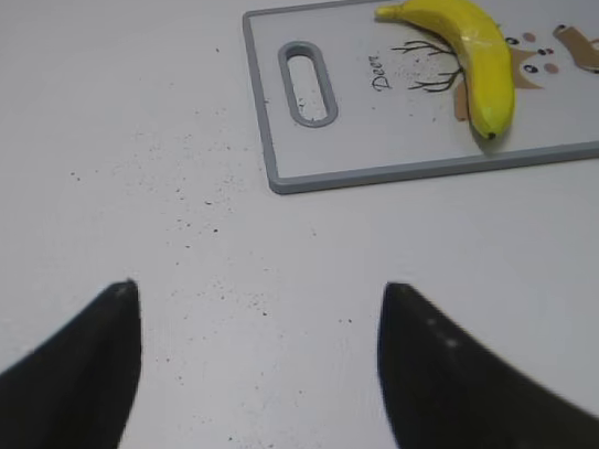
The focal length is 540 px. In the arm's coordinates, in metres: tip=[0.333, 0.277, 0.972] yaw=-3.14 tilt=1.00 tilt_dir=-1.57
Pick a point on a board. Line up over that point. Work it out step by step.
Board: at (356, 168)
Spot straight below the gripper: below the image
Offset right in the image ≈ 0.078 m
Offset up in the image ≈ 0.213 m
Image right, in the arm's axes = (cos(yaw), sin(yaw)) = (cos(-3.14), sin(-3.14)) = (-1.000, -0.002)
Image up, in the arm's axes = (-sin(yaw), cos(yaw)) = (0.002, -1.000)
Move = offset right * image right + offset up * image up = 0.078 * (-1.000, -0.002) + 0.213 * (0.002, -1.000) = (-0.078, -0.213) m
Goal = tip + move = (0.333, 0.277) + (-0.078, -0.213) = (0.255, 0.064) m
Distance to move = sqrt((-0.078)^2 + (-0.213)^2) = 0.227 m
Already lined up (within 0.02 m)? 0.227 >= 0.02, so no
